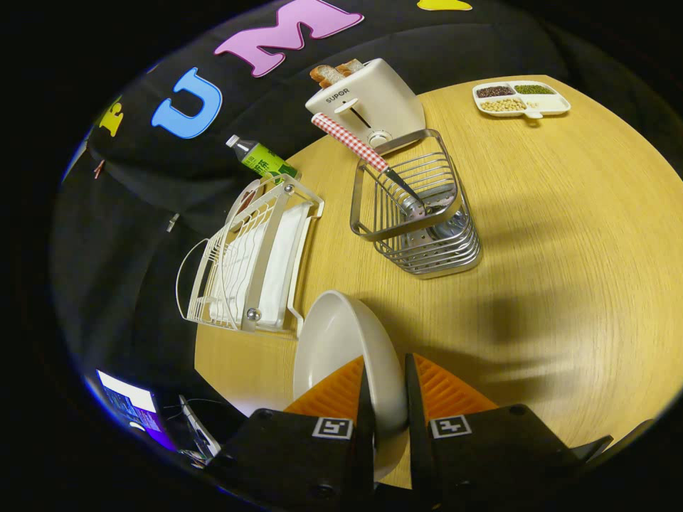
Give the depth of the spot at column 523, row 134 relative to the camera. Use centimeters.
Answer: 19.1 centimeters
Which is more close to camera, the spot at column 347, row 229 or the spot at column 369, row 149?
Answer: The spot at column 369, row 149
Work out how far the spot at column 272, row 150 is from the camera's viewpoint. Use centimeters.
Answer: 72.6 centimeters
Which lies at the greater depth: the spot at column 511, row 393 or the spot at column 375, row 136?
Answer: The spot at column 375, row 136
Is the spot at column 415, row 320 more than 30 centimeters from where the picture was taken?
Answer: No
